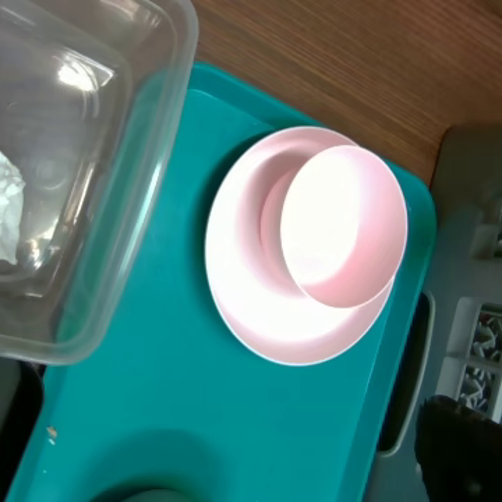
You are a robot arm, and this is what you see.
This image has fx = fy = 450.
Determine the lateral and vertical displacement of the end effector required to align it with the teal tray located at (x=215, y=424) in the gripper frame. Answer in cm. It's 1.0 centimetres right and 20.6 centimetres down in the gripper's frame.
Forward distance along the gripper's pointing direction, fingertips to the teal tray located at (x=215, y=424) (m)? I'd say 0.189 metres.
